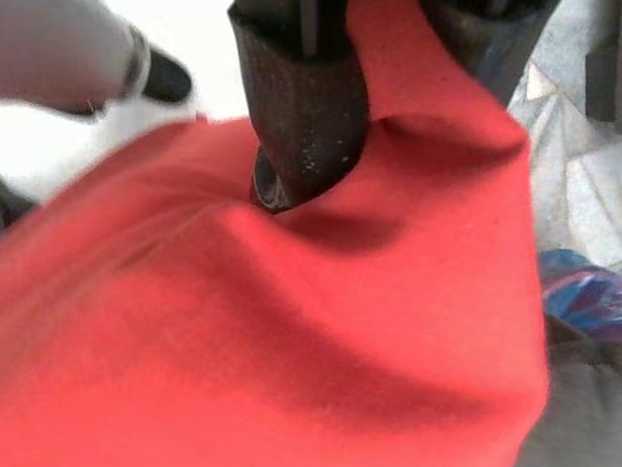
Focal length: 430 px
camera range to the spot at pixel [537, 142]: 82 cm
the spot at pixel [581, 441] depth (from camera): 26 cm
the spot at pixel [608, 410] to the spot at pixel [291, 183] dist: 30 cm
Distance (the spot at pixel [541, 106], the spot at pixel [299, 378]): 91 cm
